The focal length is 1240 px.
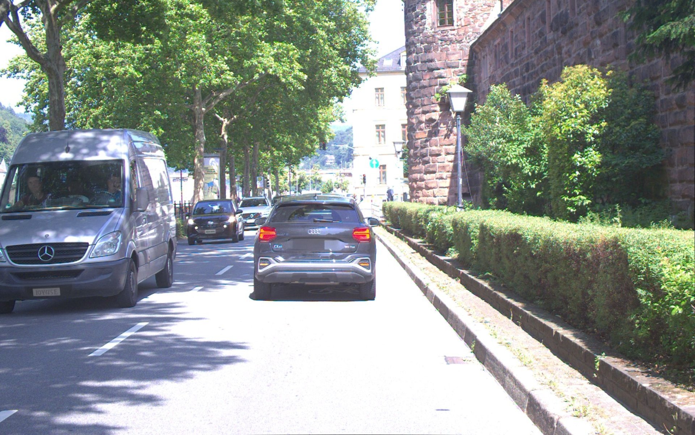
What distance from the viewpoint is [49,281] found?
54.1 ft

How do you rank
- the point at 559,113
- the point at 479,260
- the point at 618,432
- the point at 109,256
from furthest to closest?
the point at 559,113, the point at 479,260, the point at 109,256, the point at 618,432

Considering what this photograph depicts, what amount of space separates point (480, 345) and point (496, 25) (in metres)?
51.3

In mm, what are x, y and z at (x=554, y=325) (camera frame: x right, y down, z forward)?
(1888, 1009, 11194)

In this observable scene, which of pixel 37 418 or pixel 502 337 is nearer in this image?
pixel 37 418

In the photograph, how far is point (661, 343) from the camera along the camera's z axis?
28.0ft

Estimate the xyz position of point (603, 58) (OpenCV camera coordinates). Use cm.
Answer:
(760, -451, 3649)

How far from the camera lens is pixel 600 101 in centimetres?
2946

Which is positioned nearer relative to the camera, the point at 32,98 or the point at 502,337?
the point at 502,337

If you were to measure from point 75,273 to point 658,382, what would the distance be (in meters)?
10.6

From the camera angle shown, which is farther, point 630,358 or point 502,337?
point 502,337

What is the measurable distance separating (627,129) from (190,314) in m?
16.4

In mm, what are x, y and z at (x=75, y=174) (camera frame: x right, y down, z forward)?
(-4107, -579, 18866)

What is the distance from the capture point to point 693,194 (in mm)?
28022

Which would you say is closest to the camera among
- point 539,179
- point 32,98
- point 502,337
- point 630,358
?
point 630,358

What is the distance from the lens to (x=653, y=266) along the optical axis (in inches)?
325

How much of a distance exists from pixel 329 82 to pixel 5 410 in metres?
60.1

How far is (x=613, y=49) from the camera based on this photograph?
3550 centimetres

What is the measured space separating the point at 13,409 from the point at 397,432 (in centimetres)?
281

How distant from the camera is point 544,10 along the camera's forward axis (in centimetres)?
4614

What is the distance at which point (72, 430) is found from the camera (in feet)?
26.3

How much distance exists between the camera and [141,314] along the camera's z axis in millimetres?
16156

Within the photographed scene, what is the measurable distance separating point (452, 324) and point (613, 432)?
7781mm
